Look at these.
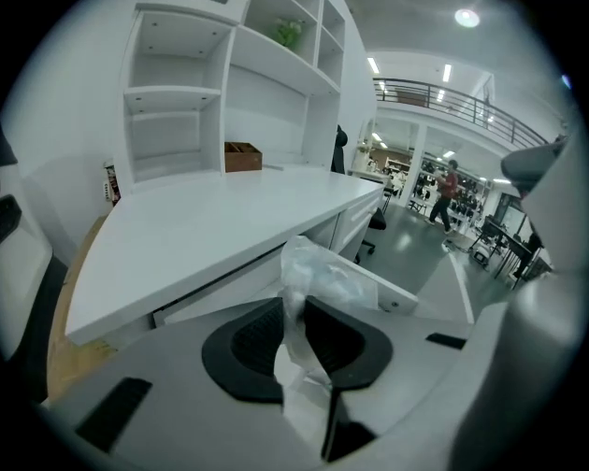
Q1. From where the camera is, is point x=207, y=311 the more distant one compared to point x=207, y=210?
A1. yep

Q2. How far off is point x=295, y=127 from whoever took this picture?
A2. 776 mm

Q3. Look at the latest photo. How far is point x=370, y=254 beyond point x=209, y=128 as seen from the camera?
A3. 1025 mm

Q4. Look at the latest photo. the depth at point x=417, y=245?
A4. 1677 mm

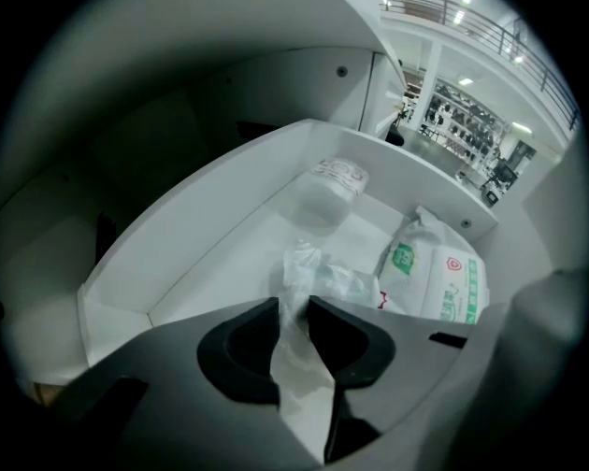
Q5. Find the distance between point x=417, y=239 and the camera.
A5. 120 mm

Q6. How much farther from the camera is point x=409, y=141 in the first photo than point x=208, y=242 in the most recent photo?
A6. 3013 mm

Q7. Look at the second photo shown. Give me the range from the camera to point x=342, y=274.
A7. 111 mm

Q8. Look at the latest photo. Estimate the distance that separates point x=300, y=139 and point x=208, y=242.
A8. 173 mm

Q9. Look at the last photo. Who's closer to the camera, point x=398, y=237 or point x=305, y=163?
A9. point x=398, y=237

